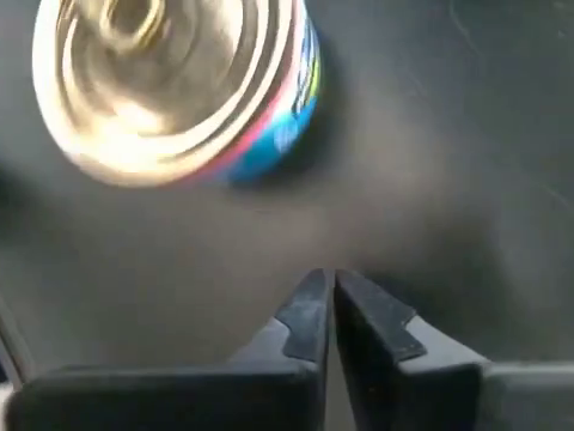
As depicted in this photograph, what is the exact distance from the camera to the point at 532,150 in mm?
117

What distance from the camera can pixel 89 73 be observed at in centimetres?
11.2

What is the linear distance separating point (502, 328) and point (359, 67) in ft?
0.324

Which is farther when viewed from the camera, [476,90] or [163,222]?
[163,222]

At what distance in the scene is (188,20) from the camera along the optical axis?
4.01 inches

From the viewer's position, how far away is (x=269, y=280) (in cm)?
14.6

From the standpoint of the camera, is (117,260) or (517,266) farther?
(117,260)

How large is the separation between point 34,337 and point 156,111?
0.143 m

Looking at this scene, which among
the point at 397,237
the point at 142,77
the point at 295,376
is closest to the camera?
the point at 295,376

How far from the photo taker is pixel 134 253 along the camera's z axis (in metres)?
0.167

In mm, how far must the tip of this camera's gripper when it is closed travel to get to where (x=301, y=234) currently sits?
36

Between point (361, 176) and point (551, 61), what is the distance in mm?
68

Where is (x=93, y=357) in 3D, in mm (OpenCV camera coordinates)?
(-86, 63, 173)

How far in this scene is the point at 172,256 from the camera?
0.161 m

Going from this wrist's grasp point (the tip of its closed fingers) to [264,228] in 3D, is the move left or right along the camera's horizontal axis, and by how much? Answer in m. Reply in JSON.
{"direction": "left", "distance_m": 0.022}

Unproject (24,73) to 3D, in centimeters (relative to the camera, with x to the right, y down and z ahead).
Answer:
(-13.1, -7.1, 19.4)

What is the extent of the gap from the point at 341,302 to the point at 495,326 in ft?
0.204

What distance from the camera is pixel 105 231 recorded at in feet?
0.567

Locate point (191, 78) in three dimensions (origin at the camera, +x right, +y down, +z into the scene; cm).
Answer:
(-2.6, -3.7, 10.4)

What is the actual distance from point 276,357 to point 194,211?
0.108 metres

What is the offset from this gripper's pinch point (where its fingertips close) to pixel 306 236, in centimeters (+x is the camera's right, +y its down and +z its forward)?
(-0.6, -1.1, 3.2)

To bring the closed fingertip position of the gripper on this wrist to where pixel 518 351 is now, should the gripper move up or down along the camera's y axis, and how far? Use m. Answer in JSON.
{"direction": "down", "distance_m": 0.024}

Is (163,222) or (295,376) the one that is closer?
(295,376)

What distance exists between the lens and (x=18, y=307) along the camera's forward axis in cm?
19.0

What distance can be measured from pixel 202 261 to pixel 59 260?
0.252ft

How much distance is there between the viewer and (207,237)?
0.155 m

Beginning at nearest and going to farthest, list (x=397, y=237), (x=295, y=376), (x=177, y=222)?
1. (x=295, y=376)
2. (x=397, y=237)
3. (x=177, y=222)
